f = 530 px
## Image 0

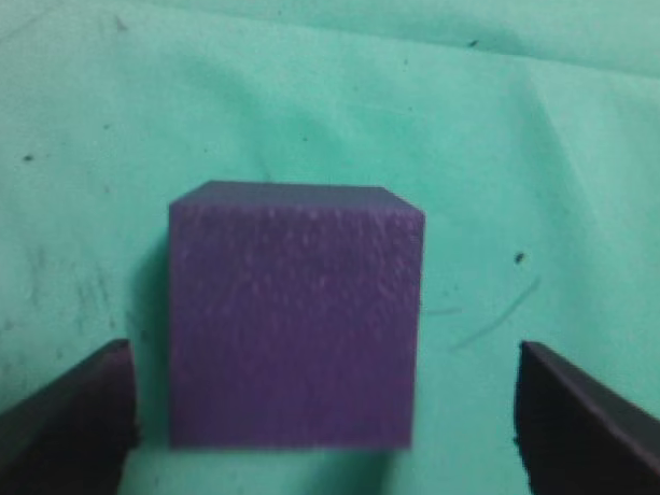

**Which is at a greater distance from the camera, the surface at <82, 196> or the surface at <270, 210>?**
The surface at <82, 196>.

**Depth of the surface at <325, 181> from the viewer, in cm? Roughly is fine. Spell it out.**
Seventeen centimetres.

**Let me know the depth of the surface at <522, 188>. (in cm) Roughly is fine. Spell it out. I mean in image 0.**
Eighteen centimetres.

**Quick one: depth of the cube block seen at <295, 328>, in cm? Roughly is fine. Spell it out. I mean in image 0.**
Twelve centimetres.

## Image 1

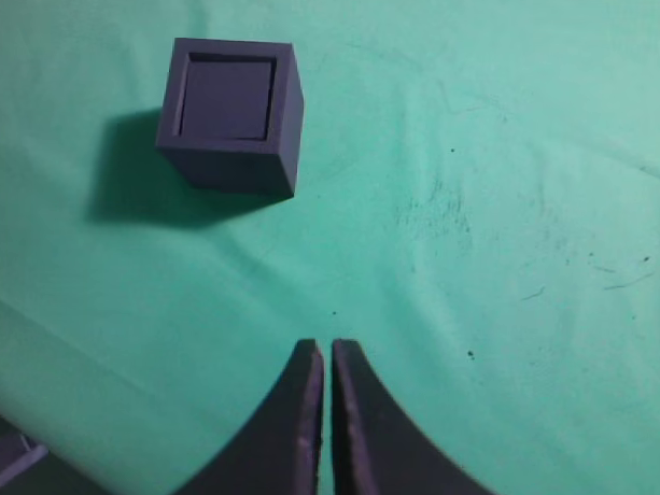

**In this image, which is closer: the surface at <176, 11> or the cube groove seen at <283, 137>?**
The cube groove seen at <283, 137>.

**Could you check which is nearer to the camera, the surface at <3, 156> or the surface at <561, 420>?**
The surface at <561, 420>.

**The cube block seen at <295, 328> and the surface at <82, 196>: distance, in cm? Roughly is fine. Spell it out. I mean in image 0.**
Nine centimetres.

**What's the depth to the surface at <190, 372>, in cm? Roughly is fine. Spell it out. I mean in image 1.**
Thirty-eight centimetres.

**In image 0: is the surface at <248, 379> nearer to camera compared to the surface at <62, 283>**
Yes.

